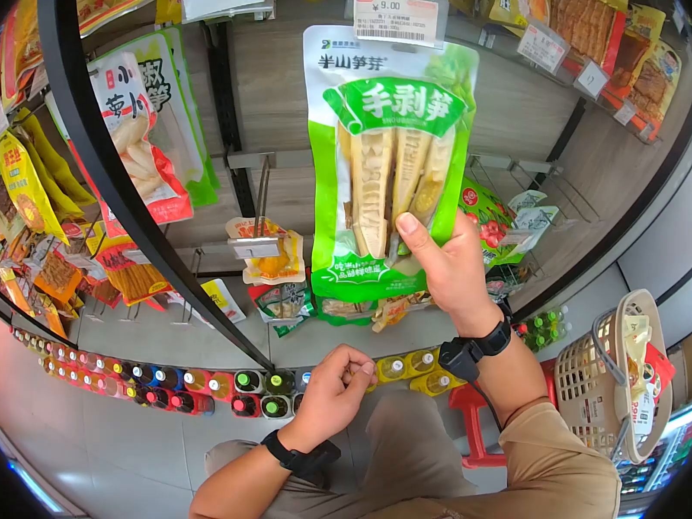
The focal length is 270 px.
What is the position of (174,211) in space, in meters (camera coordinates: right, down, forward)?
(-0.210, -0.054, 0.271)

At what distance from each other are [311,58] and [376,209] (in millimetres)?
138

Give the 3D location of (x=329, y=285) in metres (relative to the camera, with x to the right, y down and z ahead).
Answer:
(-0.018, 0.028, 0.285)

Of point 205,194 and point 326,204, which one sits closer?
point 326,204

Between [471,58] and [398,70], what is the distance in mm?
69

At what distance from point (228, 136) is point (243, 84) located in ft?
0.368

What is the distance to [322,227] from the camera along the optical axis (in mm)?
257

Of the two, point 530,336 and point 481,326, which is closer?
point 481,326

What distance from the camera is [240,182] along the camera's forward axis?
0.548 m

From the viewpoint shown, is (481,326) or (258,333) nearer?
(481,326)

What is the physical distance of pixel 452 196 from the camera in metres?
0.229

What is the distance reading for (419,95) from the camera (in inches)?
6.35

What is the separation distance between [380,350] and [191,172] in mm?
771

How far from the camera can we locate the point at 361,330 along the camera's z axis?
2.740ft

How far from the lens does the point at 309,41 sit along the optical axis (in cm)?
13.1

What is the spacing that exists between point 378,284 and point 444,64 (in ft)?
0.747

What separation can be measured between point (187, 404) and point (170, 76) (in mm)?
783

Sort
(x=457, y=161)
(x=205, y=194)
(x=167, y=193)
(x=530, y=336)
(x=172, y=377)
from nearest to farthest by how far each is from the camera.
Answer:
(x=457, y=161)
(x=167, y=193)
(x=205, y=194)
(x=172, y=377)
(x=530, y=336)

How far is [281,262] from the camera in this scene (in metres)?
0.467

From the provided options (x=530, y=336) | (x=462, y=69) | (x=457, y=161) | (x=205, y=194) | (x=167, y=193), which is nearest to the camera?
(x=462, y=69)

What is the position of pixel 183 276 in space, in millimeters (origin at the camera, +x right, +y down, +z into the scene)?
(-170, 21, 241)

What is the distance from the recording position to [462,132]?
192 millimetres

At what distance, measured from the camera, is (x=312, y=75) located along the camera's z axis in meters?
0.152
